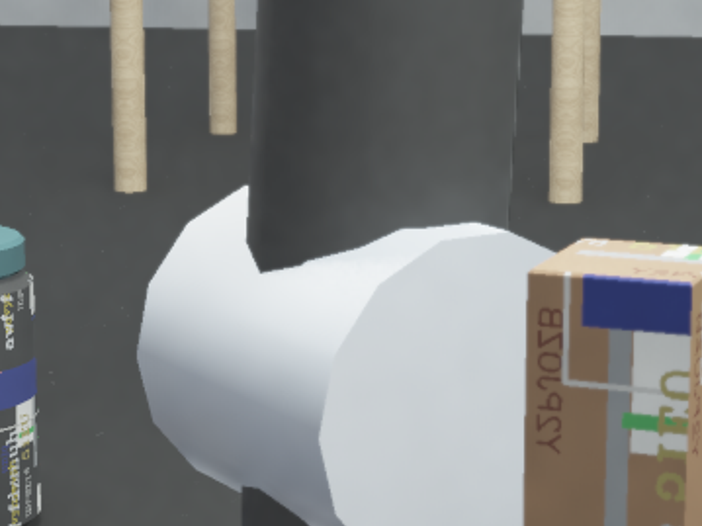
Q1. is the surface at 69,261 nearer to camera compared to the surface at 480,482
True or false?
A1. False.

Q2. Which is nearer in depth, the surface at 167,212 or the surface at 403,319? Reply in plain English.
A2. The surface at 403,319 is closest.

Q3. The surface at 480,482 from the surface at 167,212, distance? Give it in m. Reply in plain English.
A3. I get 1.099 m.

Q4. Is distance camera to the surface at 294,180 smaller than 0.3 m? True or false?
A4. False.

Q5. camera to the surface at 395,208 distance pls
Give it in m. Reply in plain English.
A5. I'd say 0.613 m.

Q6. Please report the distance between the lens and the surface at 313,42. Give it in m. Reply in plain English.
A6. 0.611 m.

